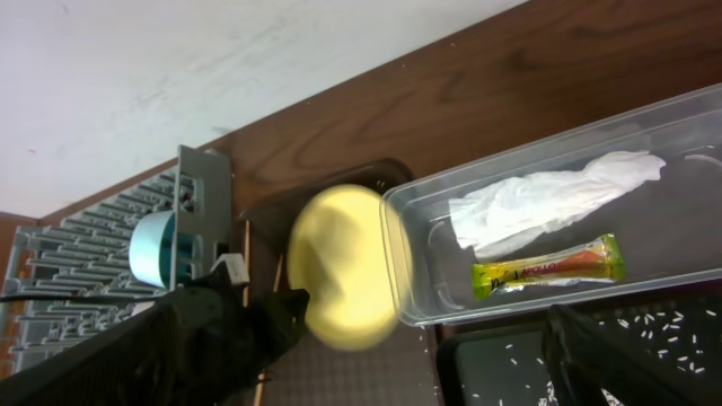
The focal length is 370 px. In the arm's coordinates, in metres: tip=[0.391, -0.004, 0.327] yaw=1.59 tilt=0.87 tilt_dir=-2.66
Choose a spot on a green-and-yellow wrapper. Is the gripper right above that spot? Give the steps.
Green-and-yellow wrapper: at (590, 263)
Going straight down, the gripper lands at: (512, 329)
Offset right in the picture ≈ 0.077 m
Offset up in the picture ≈ 0.058 m
Picture right, in the arm's axes = (cos(yaw), sin(yaw)) = (cos(1.59), sin(1.59)) = (-0.019, 1.000)
Picture up, in the arm's axes = (-sin(yaw), cos(yaw)) = (-1.000, -0.019)
Move = offset right * picture right + offset up * picture up = 0.077 * (-0.019, 1.000) + 0.058 * (-1.000, -0.019) = (-0.059, 0.076) m
Target = tip + move = (0.391, -0.004) + (-0.059, 0.076) = (0.332, 0.072) m
Length of the move = sqrt((-0.059)^2 + 0.076^2) = 0.096 m
Lined up (within 0.02 m)? 0.096 >= 0.02, so no
